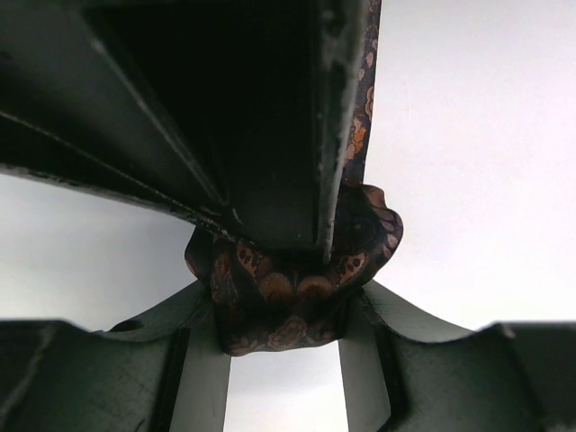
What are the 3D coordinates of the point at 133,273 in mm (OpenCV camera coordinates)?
(-67, 23, 149)

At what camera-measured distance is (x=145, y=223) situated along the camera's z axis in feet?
0.465

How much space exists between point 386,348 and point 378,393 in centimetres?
1.3

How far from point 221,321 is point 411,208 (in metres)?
0.090

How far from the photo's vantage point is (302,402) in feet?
0.577

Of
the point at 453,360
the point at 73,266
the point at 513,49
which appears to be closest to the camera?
the point at 453,360

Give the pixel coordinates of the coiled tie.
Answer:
(297, 288)

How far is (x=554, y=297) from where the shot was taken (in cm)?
16.0

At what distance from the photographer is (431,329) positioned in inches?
2.74

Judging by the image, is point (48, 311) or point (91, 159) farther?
point (48, 311)

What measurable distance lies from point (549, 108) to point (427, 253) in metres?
0.072

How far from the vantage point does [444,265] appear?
0.504 ft

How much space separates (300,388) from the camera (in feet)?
0.567

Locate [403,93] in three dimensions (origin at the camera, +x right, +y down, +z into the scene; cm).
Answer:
(4.2, -4.6, 12.9)

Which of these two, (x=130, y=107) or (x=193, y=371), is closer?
(x=130, y=107)

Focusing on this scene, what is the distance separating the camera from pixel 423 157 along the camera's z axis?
138 millimetres

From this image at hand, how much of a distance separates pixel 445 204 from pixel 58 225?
15.7cm

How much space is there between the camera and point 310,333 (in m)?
0.097
